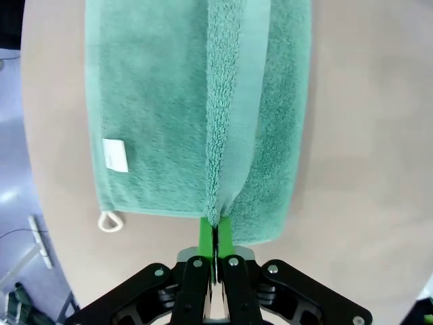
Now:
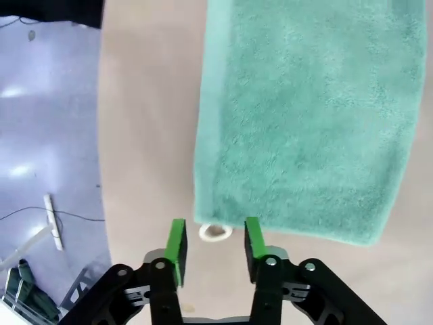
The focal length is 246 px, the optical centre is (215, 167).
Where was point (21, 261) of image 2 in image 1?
[16, 284]
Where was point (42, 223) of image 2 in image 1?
[30, 243]
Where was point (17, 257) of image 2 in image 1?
[11, 279]
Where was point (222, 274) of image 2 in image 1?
[128, 259]
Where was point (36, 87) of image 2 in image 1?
[9, 114]
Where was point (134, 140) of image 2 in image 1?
[47, 160]
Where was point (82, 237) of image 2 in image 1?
hidden
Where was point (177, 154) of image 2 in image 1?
[72, 166]
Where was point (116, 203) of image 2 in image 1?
[46, 208]
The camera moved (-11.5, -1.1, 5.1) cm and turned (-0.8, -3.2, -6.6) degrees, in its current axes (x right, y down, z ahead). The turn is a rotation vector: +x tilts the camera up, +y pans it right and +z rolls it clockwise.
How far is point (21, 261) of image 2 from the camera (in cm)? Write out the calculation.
In image 1: (16, 284)
Lens distortion: too large to triangulate
Depth by eye: about 194.7 cm
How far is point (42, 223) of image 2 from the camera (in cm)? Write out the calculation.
In image 1: (30, 243)
Lens distortion: too large to triangulate
Depth by eye: about 164.2 cm
